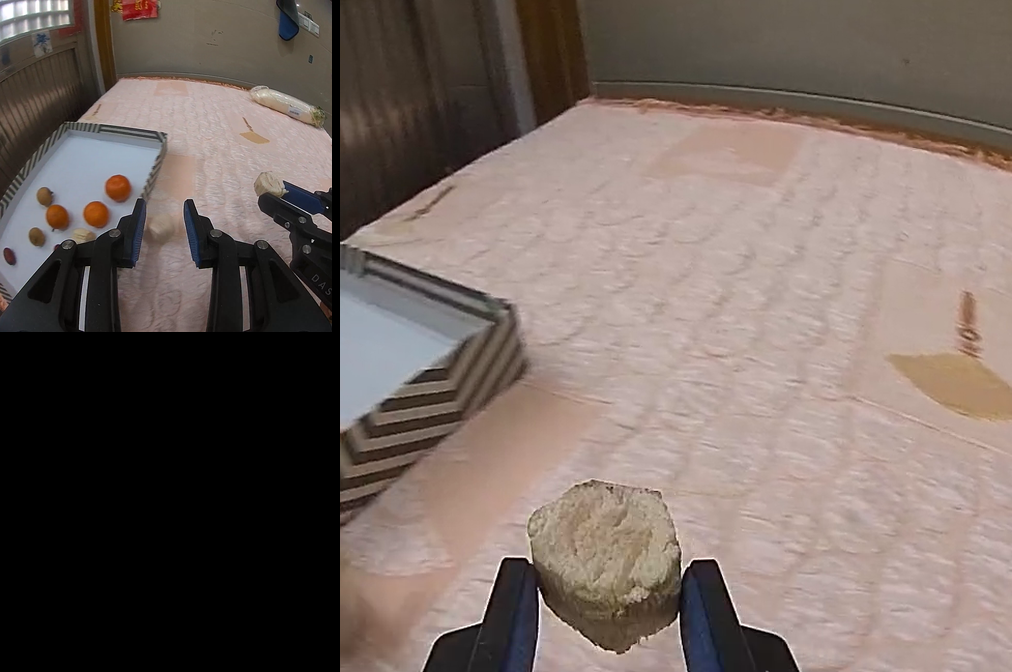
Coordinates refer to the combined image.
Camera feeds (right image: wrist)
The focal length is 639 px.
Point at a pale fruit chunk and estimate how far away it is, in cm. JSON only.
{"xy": [606, 562], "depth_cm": 11.6}
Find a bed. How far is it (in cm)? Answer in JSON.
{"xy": [953, 511], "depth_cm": 20.5}
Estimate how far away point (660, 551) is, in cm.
11.7
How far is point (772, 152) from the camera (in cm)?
47.2
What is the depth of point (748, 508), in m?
0.220
